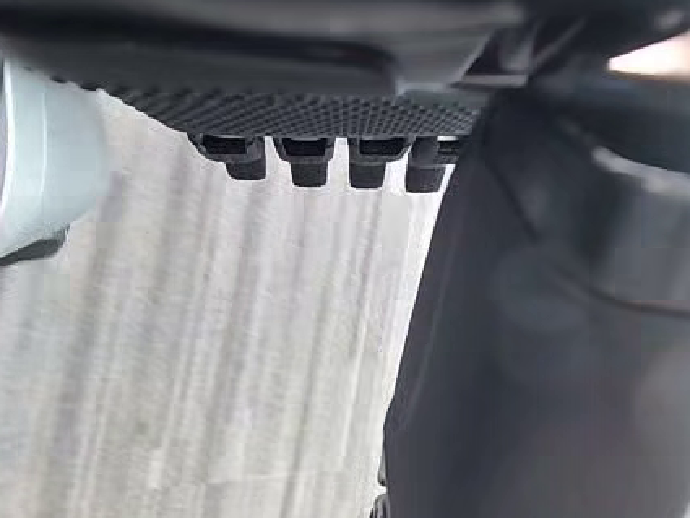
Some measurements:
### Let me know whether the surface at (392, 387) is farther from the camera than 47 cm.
Yes.

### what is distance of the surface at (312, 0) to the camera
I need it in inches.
Around 2.1 in.

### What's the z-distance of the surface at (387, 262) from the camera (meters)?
Around 0.736 m.

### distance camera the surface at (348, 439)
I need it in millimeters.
Around 737 mm.

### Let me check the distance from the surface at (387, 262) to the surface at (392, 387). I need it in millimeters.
Around 199 mm.

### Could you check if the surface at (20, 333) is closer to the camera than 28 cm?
No.

